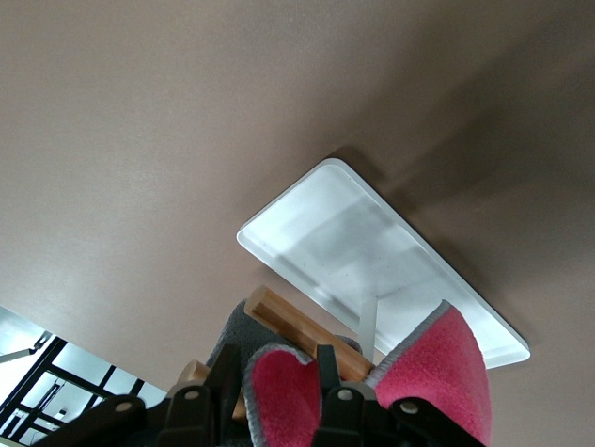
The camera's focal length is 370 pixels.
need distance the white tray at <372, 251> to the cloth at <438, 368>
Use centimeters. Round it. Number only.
10
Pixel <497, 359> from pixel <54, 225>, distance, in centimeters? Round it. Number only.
40
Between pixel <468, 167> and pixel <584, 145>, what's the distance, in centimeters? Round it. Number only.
5
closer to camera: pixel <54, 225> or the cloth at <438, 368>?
cloth at <438, 368>
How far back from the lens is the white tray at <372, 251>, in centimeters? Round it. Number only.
26
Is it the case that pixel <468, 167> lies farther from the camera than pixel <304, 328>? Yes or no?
yes
